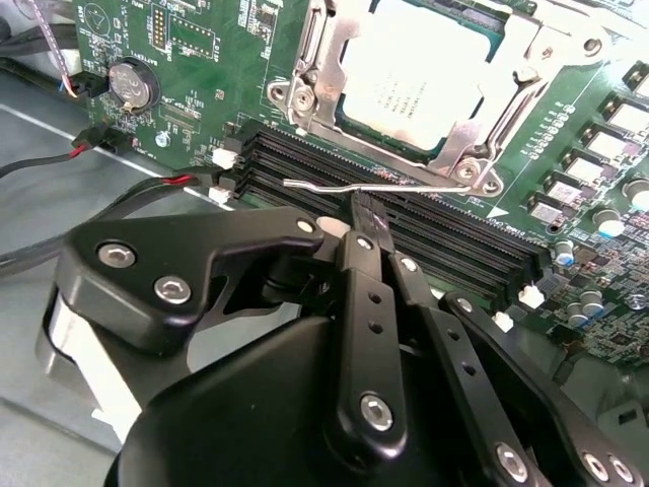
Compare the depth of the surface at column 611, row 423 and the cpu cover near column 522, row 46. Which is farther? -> surface at column 611, row 423
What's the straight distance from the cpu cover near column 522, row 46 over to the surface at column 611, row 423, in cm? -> 15.5
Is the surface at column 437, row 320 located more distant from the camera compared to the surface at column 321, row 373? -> Yes.
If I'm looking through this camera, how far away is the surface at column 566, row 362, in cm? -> 17.6
